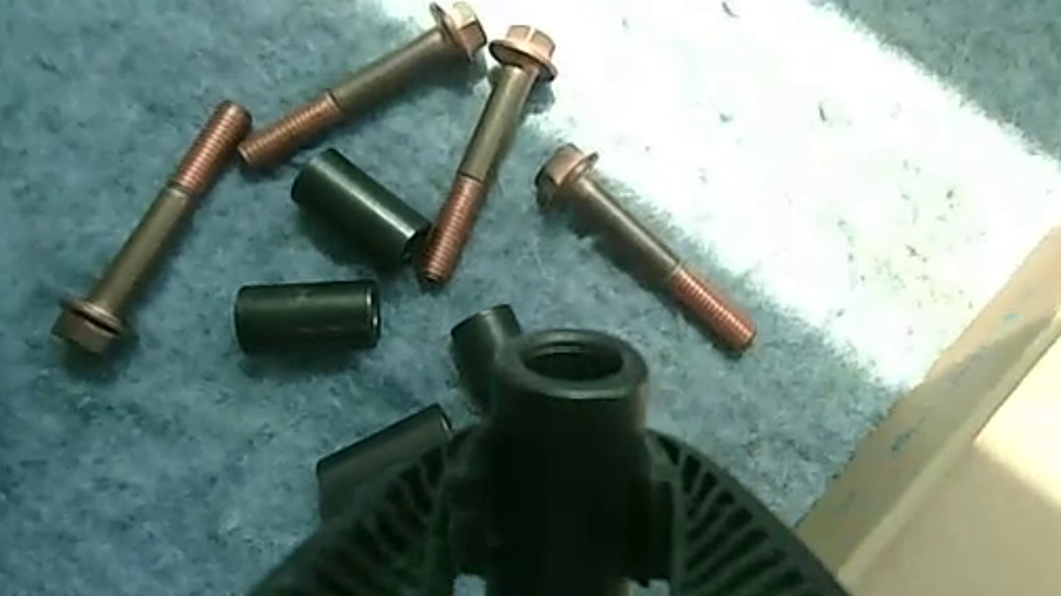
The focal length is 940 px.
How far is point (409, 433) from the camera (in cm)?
23.9
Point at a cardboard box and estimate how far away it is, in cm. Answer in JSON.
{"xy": [1041, 527], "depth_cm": 26.7}
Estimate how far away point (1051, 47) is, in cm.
29.9
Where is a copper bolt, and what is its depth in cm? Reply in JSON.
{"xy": [453, 36], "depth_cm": 25.8}
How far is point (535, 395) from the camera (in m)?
0.111
